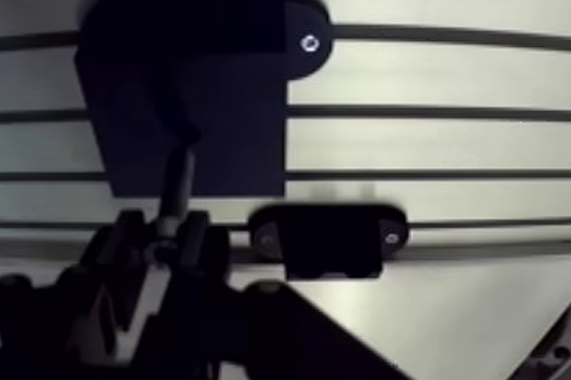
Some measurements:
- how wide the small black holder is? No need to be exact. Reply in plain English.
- Maybe 5 cm.
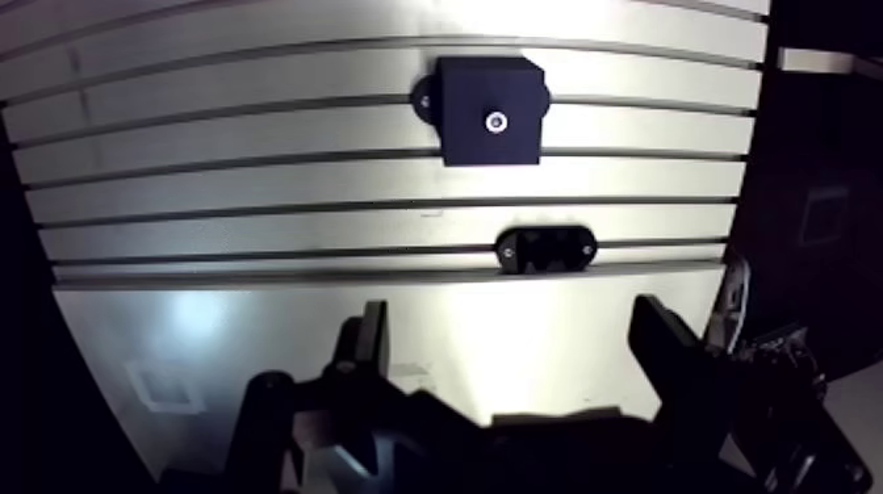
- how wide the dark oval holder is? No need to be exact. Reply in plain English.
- Maybe 5 cm.
